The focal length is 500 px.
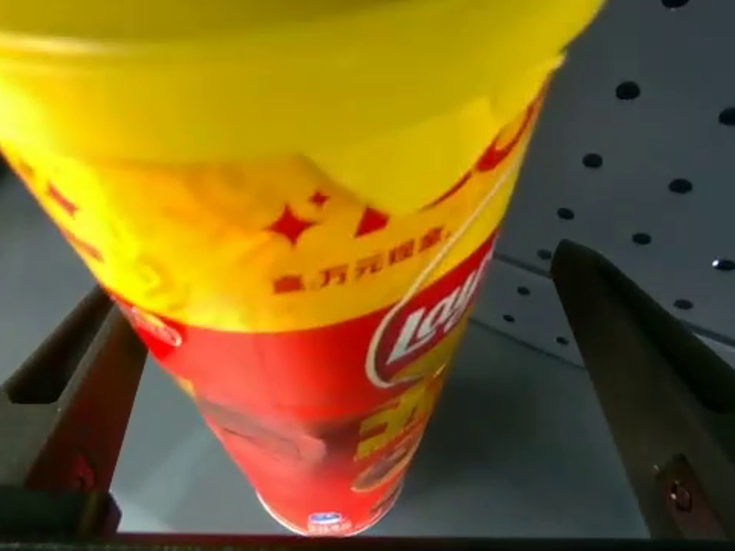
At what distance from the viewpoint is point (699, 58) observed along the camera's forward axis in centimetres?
13.9

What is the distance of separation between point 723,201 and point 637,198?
22 mm

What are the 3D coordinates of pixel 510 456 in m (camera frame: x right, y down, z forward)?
(0.060, 0.078, 0.221)

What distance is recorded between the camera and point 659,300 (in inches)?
7.84

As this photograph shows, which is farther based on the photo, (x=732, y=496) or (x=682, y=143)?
(x=682, y=143)

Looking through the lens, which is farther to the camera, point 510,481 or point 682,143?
point 510,481

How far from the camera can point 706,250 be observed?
17.6cm

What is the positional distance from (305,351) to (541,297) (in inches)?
7.22

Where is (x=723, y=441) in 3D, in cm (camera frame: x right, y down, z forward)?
(4.9, 2.3, 7.4)

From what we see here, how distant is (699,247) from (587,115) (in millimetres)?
59

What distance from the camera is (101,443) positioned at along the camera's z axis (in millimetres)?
81

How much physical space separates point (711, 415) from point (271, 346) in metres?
0.065

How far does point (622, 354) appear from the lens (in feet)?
0.317

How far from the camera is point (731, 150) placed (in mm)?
151

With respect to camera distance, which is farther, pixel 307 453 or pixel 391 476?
pixel 391 476

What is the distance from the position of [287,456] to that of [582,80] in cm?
13.6

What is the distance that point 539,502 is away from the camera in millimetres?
211

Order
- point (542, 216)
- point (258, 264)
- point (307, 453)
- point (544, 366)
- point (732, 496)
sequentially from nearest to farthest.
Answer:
1. point (258, 264)
2. point (732, 496)
3. point (307, 453)
4. point (542, 216)
5. point (544, 366)

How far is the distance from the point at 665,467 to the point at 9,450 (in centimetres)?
9.9

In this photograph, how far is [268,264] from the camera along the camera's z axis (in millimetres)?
47

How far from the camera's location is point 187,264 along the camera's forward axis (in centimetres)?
4.6

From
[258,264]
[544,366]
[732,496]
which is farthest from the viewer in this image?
[544,366]

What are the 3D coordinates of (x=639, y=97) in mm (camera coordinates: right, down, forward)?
(77, -51, 152)
